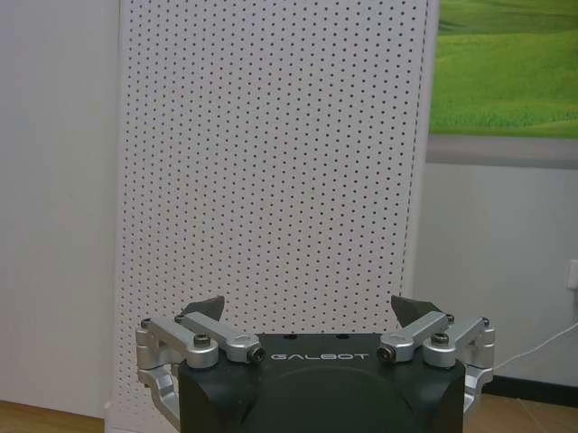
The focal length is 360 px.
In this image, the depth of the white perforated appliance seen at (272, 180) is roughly 0.597 m.
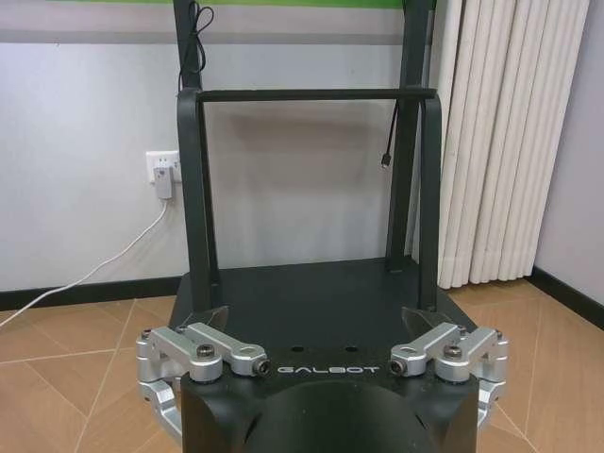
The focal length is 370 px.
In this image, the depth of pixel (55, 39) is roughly 0.842 m.
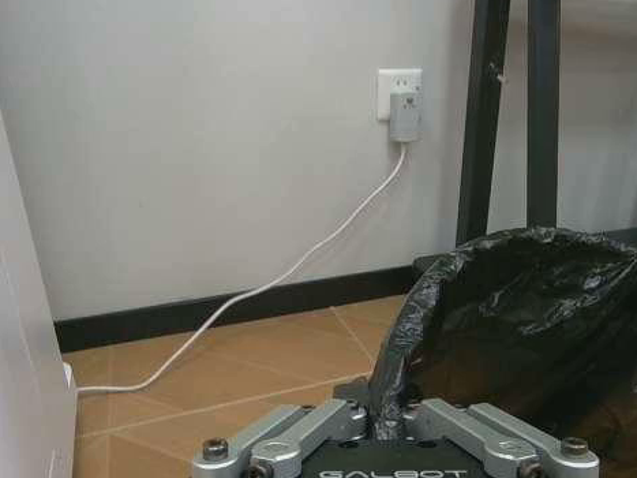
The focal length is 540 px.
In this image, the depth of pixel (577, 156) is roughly 1.129 m.
